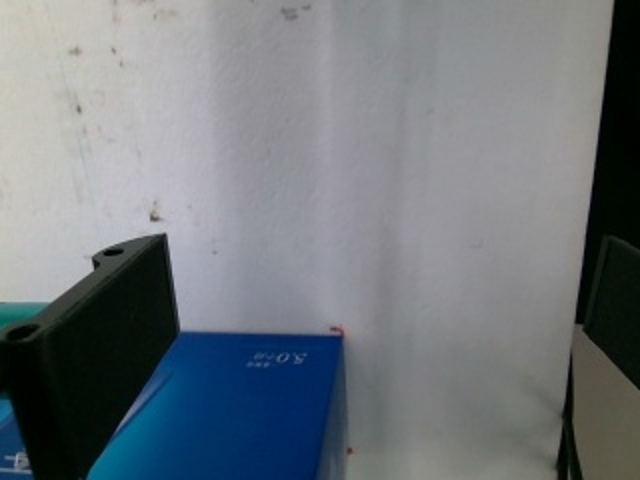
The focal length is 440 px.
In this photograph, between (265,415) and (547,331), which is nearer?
(265,415)

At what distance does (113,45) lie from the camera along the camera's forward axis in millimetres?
249

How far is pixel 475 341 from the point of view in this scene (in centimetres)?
27.0

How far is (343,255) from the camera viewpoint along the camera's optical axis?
0.873 feet

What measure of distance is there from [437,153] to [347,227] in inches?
2.64

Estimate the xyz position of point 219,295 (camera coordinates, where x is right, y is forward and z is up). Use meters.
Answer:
(-0.065, 0.287, -0.036)

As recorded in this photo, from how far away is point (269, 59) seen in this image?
0.239 meters

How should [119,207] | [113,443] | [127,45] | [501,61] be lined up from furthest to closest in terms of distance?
[119,207], [127,45], [501,61], [113,443]

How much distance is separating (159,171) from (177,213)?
2.7cm

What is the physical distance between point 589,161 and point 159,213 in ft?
0.830

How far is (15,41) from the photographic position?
0.256m

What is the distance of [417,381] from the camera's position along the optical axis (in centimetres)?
28.4

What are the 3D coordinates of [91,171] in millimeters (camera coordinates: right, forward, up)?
(-141, 274, 43)

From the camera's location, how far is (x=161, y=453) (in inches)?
7.55

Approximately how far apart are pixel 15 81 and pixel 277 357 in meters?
0.225

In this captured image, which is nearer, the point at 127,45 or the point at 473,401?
the point at 127,45

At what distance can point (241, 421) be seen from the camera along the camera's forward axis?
0.684 ft

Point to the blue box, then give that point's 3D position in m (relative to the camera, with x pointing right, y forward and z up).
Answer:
[239, 411], at (-0.040, 0.216, -0.084)
